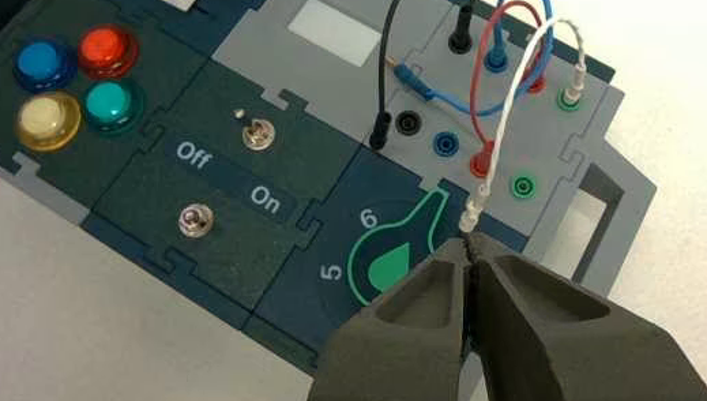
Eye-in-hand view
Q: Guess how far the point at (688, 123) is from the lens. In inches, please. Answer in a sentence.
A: The point at (688, 123) lies at roughly 14.6in from the camera.
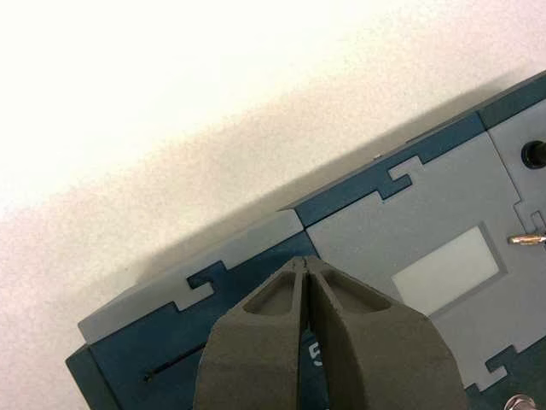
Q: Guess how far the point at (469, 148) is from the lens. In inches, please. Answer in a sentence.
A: The point at (469, 148) lies at roughly 6.7in from the camera.
